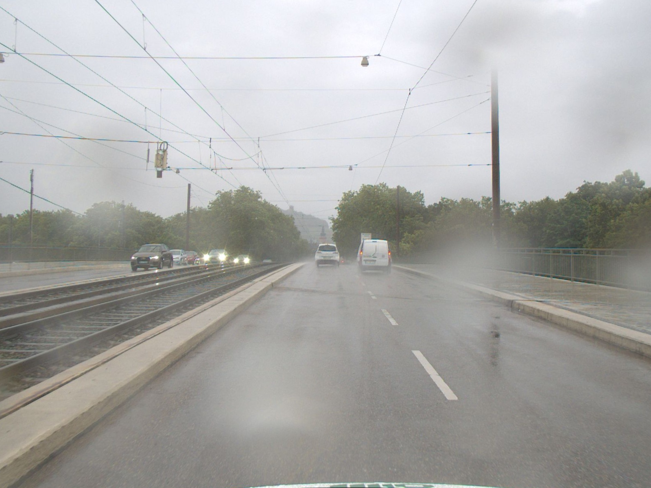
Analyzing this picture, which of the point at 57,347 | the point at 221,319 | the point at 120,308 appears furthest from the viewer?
the point at 120,308

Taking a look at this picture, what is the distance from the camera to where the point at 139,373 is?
7.02 meters

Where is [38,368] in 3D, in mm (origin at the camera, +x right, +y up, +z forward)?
(-3300, -1363, 7689)

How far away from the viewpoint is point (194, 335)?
967 centimetres

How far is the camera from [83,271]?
4239 centimetres

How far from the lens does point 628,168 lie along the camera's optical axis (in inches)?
3015

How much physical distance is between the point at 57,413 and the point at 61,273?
35.9 metres

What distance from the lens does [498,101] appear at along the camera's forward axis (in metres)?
37.9

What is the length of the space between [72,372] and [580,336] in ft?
27.6

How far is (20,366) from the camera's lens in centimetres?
803

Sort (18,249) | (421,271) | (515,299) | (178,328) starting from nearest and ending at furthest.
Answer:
(178,328)
(515,299)
(421,271)
(18,249)

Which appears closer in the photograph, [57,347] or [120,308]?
[57,347]

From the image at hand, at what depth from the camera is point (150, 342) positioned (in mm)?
8969

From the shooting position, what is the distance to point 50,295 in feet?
60.8

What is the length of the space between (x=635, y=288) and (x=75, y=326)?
53.1 feet

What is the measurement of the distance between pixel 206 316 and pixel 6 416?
23.0 ft

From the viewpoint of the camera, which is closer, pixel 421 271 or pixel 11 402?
pixel 11 402

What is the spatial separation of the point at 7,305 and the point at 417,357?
37.2 ft

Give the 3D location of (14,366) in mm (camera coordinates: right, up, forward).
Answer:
(-3723, -1395, 7995)

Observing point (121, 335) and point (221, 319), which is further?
point (221, 319)

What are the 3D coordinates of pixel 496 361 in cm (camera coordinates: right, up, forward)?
(226, -148, 864)

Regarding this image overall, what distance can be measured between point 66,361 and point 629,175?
7862cm

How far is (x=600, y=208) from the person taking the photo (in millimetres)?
75915
